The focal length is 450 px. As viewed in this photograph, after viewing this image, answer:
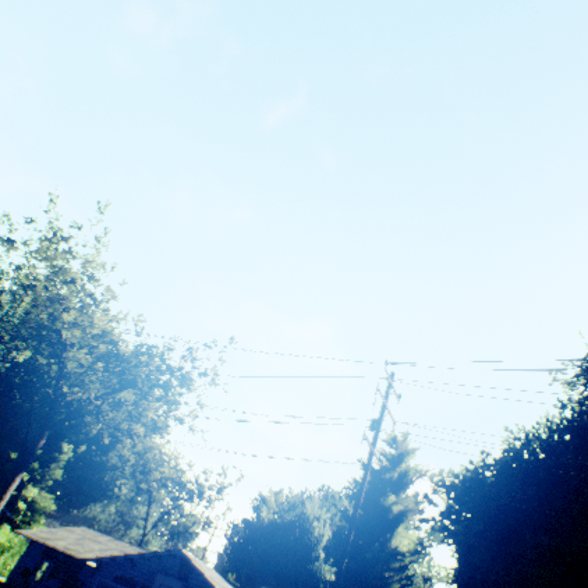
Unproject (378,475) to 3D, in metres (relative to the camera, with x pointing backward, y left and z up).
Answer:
(-41.83, -8.30, -18.02)

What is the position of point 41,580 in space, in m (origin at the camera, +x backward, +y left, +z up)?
(-32.65, 19.73, -22.45)

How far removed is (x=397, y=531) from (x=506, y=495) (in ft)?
43.4

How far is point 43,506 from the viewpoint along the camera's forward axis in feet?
182

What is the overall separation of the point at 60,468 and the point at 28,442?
583 cm

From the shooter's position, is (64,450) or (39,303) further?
(64,450)

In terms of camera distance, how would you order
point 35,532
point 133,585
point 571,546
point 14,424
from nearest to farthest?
point 133,585 → point 571,546 → point 35,532 → point 14,424

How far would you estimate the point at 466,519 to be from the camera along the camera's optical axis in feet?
98.2

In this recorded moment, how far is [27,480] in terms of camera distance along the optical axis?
57.2 metres

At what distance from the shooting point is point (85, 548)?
3118cm

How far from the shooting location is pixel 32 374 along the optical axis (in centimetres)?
6115

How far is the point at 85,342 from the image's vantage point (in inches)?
1381

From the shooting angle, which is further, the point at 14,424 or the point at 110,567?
the point at 14,424

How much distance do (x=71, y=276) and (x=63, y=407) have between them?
1426 inches

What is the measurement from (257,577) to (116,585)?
4523cm

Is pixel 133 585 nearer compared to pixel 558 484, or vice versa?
pixel 133 585

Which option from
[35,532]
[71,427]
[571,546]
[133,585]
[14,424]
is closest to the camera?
[133,585]

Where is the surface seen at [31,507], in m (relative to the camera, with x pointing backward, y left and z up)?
(-54.89, 33.75, -27.73)

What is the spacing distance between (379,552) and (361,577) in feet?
8.31

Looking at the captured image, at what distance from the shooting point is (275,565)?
50.5 meters

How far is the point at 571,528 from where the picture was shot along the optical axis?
26.8 meters

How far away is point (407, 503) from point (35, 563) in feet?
104

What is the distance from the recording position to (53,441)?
199 feet
